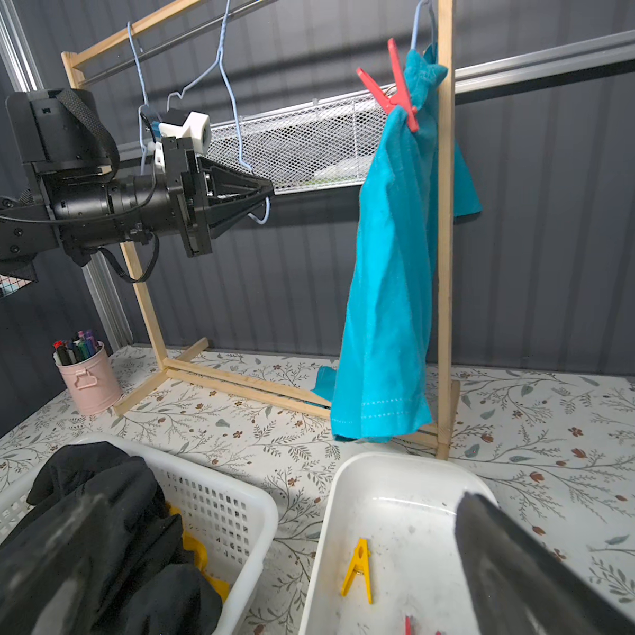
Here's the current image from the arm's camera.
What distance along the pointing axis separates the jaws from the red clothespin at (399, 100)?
That'd be 214 mm.

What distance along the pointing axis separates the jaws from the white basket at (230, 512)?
That'd be 203 mm.

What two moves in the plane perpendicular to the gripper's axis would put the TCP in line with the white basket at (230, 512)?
Move the gripper 67 mm to the left and 281 mm down.

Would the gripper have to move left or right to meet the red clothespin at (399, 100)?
The answer is right.

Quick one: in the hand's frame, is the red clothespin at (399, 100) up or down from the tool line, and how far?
Go 100 mm up.

